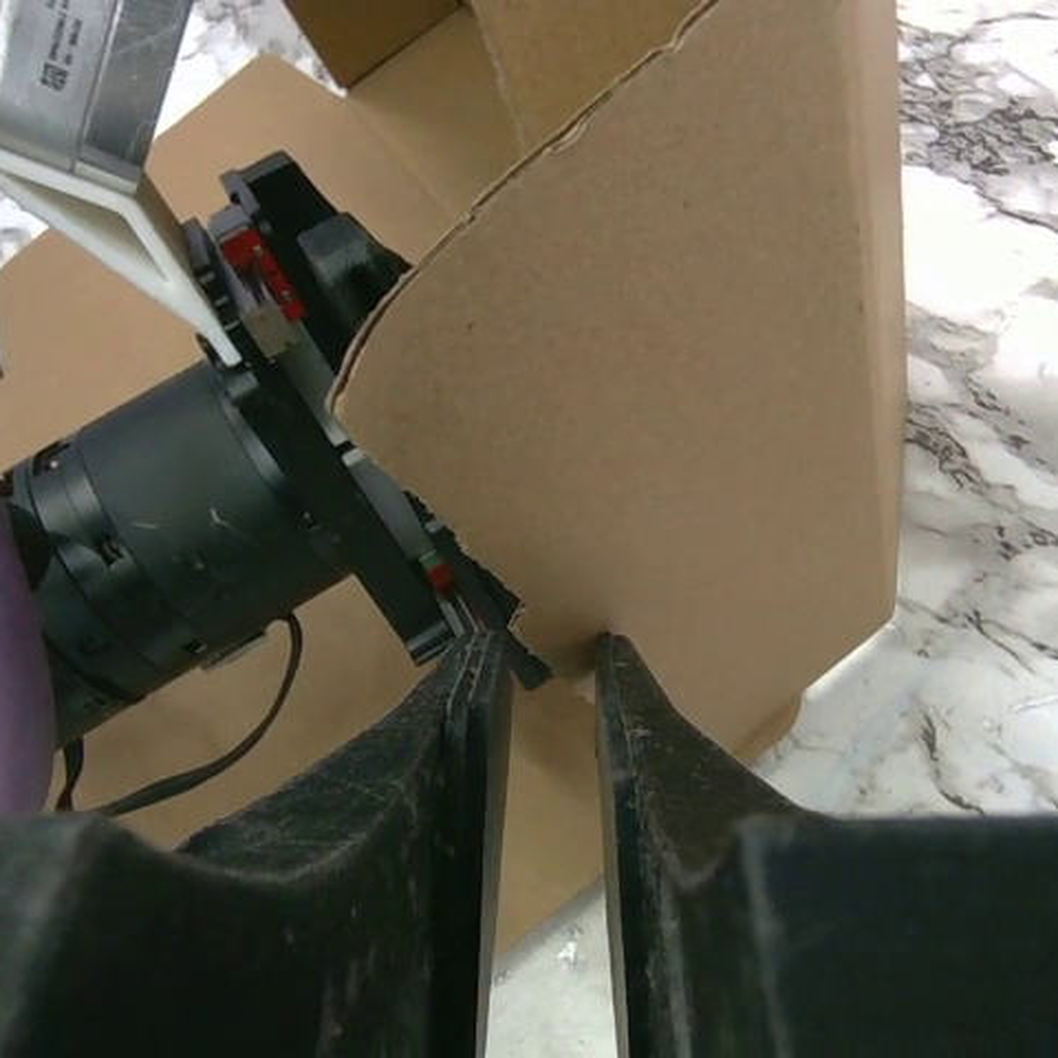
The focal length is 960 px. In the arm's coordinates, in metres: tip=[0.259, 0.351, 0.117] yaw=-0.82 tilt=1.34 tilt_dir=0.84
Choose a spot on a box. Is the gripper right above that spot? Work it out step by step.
Box: at (620, 159)
Going straight down, the gripper lands at: (707, 781)
Error right in the picture ≈ 0.034 m (measured parallel to the ground, though from here the point appears left of the landing spot)
Error up in the picture ≈ 0.029 m
Picture right, in the arm's axes = (cos(yaw), sin(yaw)) = (cos(-0.82), sin(-0.82)) = (0.682, -0.731)
Picture up, in the arm's axes = (-sin(yaw), cos(yaw)) = (0.731, 0.682)
Move = error right × picture right + error up × picture up = 0.034 × (0.682, -0.731) + 0.029 × (0.731, 0.682) = (0.044, -0.005) m
Target = tip + move = (0.259, 0.351) + (0.044, -0.005) = (0.303, 0.346) m
Length of the move = √(0.044² + (-0.005)²) = 0.044 m
Lined up (within 0.02 m)? 0.044 ≥ 0.02, so no
